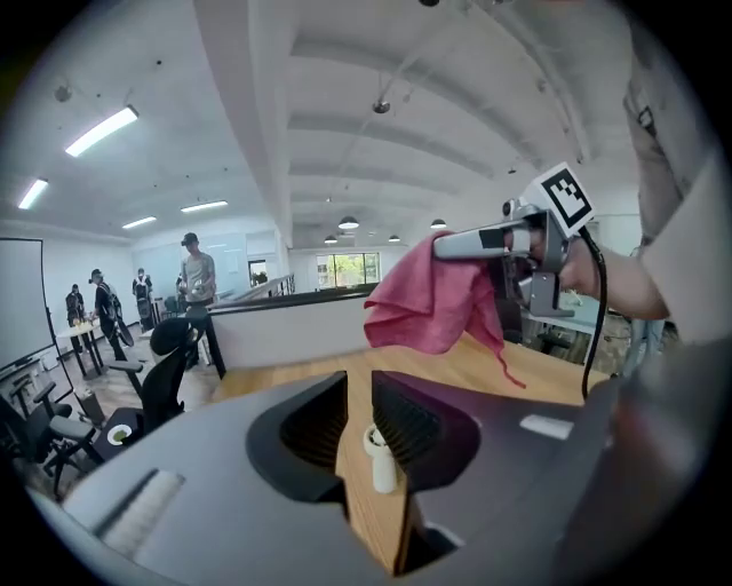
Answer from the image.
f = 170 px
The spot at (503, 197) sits three hundred eighty centimetres from the camera.
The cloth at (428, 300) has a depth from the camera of eighteen centimetres.
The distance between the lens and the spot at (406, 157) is three hundred seventy-one centimetres.
